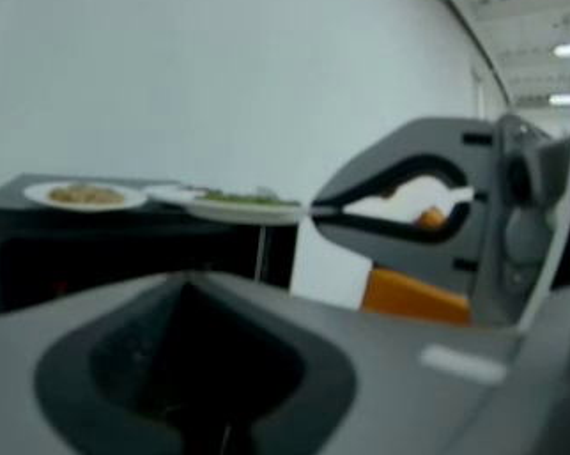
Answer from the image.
the surface at (399, 208) depth from viewpoint = 68.0 inches
distance from camera to the surface at (317, 36) = 37.1 inches
the surface at (2, 133) or the surface at (215, 34) nearer camera = the surface at (2, 133)
depth at the surface at (390, 115) = 56.5 inches
the surface at (241, 45)-the surface at (360, 264) closer to camera = the surface at (241, 45)
est. distance the surface at (360, 264) to the surface at (2, 133) = 62.7 inches
